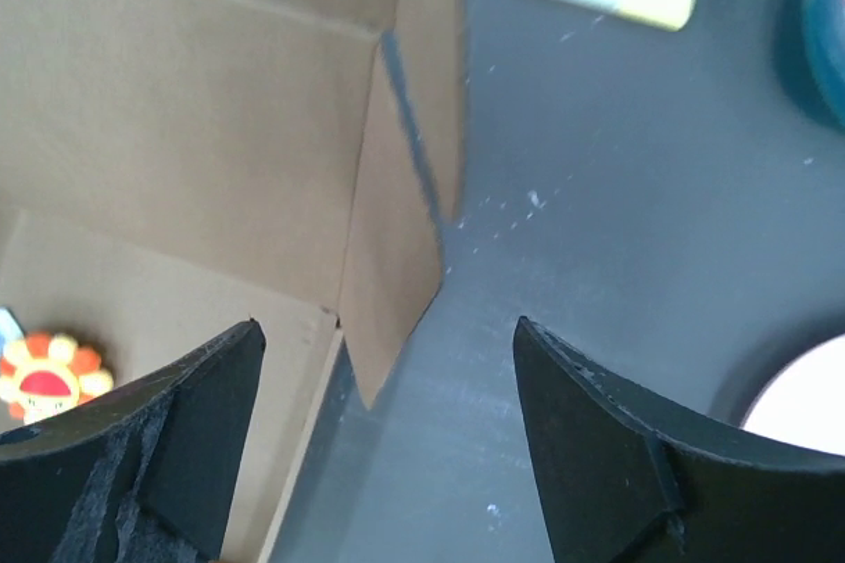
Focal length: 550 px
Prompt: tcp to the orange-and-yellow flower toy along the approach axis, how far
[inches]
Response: About 3.0 inches.

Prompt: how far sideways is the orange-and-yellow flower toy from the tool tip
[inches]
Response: Left: 8.2 inches.

